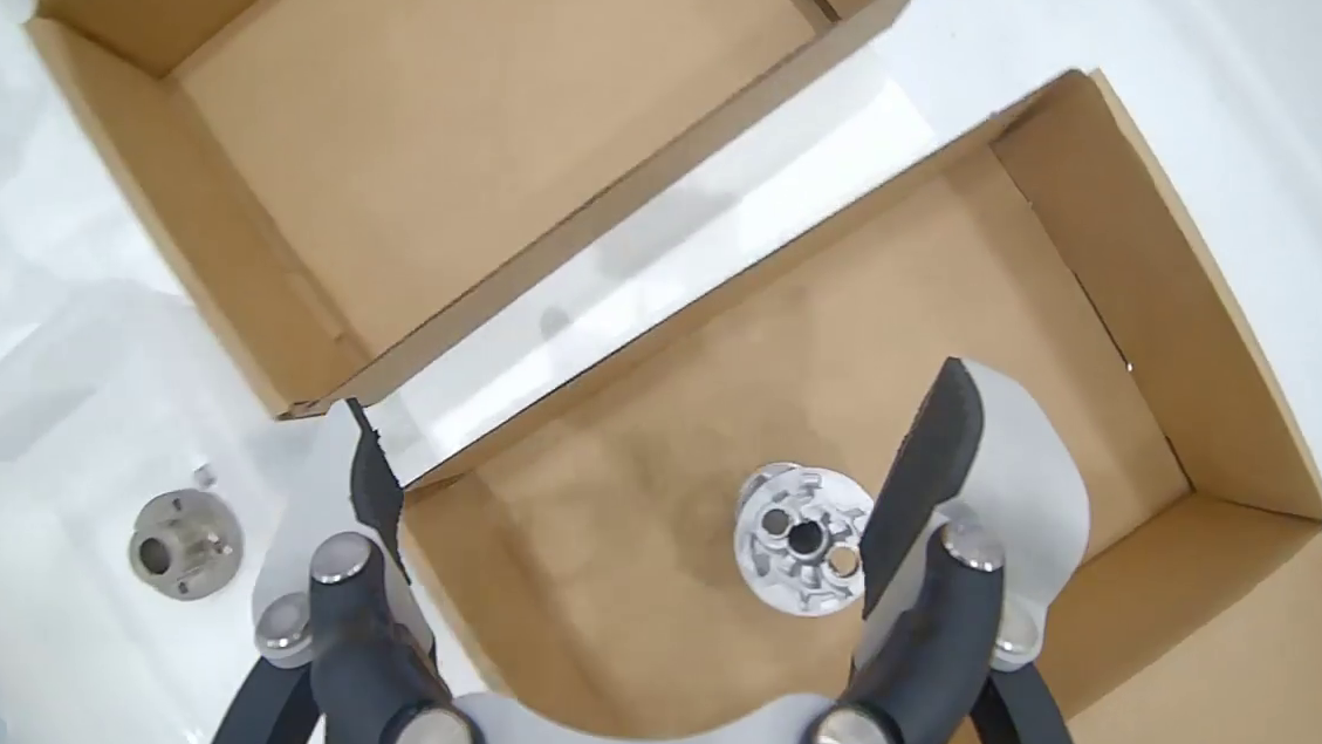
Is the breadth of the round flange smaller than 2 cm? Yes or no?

no

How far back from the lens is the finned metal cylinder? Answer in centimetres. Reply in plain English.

Along the camera's viewing axis, the finned metal cylinder is 23.2 cm out.

